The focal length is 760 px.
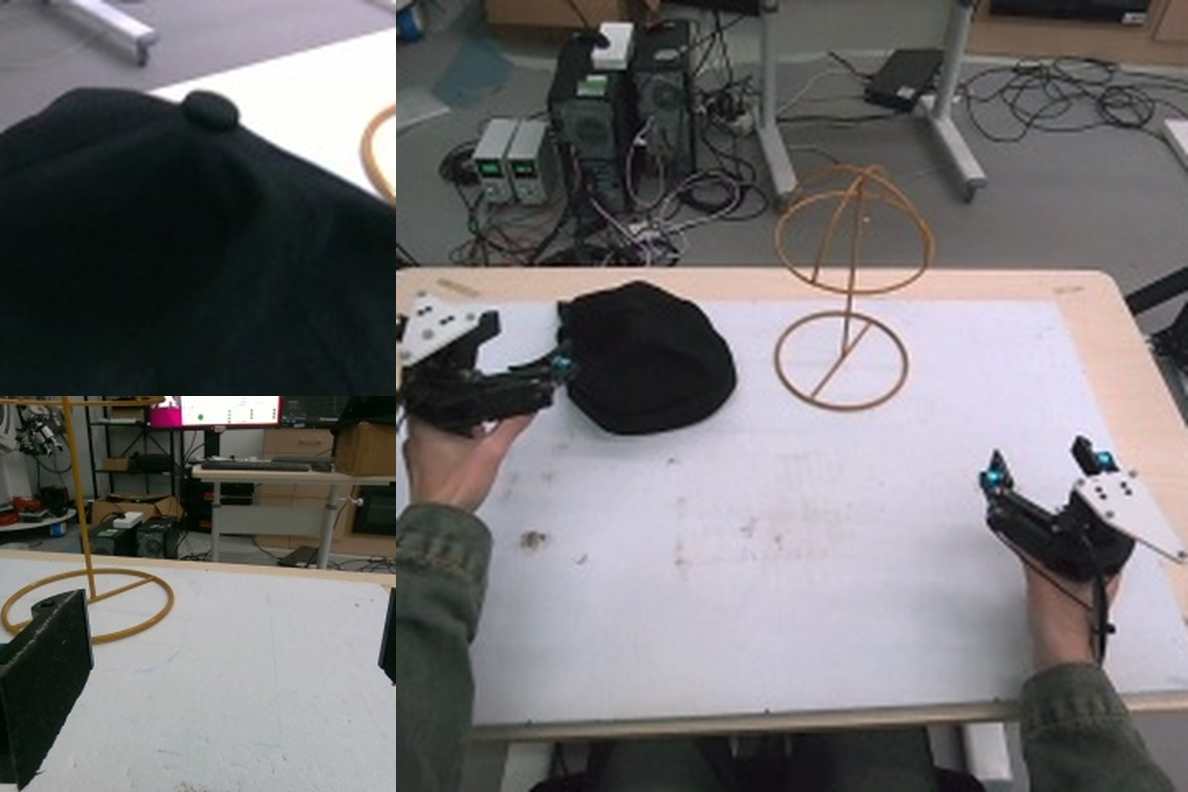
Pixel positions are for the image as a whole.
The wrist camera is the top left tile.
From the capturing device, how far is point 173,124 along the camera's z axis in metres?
0.210

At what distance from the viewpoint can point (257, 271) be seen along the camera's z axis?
0.201 meters

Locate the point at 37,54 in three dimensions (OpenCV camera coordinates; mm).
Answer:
(-402, -358, 1836)

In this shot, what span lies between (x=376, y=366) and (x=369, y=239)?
35 mm

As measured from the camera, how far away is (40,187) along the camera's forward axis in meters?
0.212

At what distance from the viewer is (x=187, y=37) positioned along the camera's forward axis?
197.3 centimetres

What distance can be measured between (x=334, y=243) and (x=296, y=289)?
0.058 ft

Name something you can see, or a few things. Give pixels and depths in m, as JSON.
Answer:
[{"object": "cap", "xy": [184, 327], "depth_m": 0.202}]

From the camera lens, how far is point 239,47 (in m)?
1.945

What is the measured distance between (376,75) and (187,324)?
332mm

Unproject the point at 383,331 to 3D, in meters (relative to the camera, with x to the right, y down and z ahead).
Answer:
(0.051, 0.037, 0.228)

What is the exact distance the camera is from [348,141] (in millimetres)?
421

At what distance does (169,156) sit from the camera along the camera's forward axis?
8.13 inches

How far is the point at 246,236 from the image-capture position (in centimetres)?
20.1

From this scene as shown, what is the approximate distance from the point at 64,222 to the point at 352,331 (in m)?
0.085
